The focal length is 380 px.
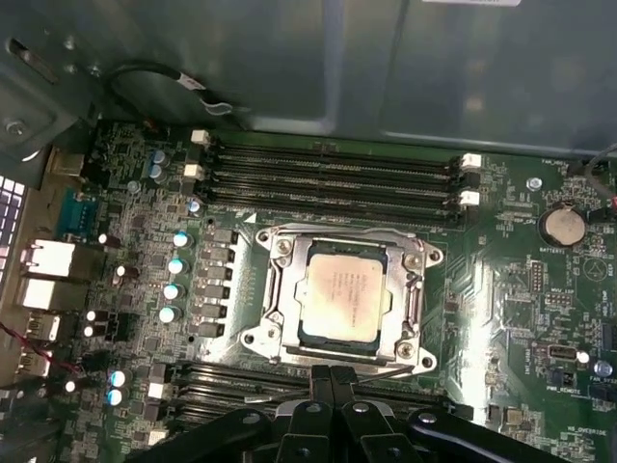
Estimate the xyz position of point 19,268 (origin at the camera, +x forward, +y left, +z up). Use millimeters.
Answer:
(192, 146, -16)

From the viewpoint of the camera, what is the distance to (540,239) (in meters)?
0.21

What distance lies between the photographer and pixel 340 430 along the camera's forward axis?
113 mm

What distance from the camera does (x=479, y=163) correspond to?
200 mm

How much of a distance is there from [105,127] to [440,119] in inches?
7.86

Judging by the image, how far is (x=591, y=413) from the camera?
19.1 centimetres

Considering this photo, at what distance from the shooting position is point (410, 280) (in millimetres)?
203

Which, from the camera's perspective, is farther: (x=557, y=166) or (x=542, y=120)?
(x=557, y=166)

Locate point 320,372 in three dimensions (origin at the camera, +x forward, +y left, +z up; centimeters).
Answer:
(15.0, -0.5, -5.3)

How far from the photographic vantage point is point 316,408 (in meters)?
0.11

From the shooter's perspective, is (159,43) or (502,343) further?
(502,343)

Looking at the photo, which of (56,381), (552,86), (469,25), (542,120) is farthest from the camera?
(56,381)

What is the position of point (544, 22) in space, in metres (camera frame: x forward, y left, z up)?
(0.126, -0.079, 0.072)

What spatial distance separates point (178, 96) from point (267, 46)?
69 millimetres

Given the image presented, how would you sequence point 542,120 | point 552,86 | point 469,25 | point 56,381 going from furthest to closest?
point 56,381 > point 542,120 > point 552,86 > point 469,25

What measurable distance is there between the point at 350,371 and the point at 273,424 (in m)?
0.05

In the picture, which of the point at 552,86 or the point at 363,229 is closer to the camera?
the point at 552,86

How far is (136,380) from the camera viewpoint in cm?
20.8

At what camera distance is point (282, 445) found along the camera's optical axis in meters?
0.09

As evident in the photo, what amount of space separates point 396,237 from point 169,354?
0.462 ft

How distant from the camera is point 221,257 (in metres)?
0.21

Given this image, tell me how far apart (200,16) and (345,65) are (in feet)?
0.20

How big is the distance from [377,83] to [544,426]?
0.19 meters
